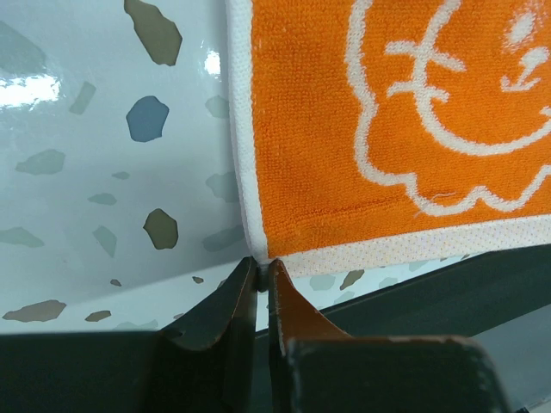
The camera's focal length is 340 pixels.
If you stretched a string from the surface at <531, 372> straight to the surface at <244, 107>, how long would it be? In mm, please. 585 millimetres
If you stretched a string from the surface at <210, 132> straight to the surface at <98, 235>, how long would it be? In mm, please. 57 millimetres
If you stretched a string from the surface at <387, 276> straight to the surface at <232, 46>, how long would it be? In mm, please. 164 millimetres
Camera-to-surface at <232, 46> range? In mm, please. 101 millimetres
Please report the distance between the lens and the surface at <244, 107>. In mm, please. 112 millimetres
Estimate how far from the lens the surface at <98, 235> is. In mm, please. 124 millimetres
